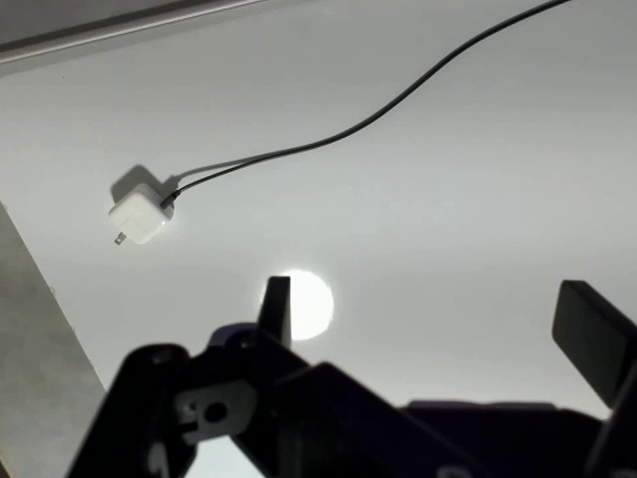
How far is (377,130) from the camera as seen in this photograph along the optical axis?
483mm

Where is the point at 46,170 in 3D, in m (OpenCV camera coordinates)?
(-0.264, -0.066, 0.486)

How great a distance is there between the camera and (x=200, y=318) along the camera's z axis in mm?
566

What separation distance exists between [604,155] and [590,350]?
445mm

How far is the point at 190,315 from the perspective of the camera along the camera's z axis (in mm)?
563

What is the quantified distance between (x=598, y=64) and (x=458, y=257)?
0.776ft

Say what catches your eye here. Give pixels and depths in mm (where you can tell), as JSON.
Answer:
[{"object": "cable", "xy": [370, 120]}, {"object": "board", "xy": [476, 218], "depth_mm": 527}]

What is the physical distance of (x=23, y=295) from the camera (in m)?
0.55

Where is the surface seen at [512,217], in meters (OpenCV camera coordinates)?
(0.213, -0.024, 0.527)

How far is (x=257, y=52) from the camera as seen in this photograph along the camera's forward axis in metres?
0.45

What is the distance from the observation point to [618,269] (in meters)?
0.56

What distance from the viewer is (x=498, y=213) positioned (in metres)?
0.53

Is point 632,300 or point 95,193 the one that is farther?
point 632,300

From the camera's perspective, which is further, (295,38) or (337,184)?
(337,184)

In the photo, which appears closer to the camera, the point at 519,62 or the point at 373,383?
the point at 519,62

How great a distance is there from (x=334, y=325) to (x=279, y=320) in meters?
0.46

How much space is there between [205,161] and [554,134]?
13.99 inches

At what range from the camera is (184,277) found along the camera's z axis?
1.778 feet
